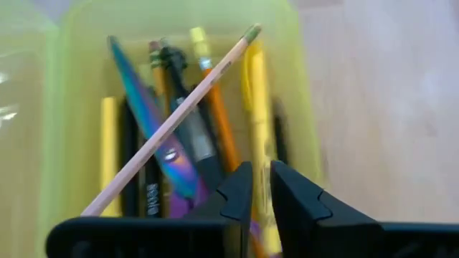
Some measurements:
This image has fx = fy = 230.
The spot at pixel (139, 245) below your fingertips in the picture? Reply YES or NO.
YES
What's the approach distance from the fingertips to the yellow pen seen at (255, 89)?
70 millimeters
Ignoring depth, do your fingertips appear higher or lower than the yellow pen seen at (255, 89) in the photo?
lower
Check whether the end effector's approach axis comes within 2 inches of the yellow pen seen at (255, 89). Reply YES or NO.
YES
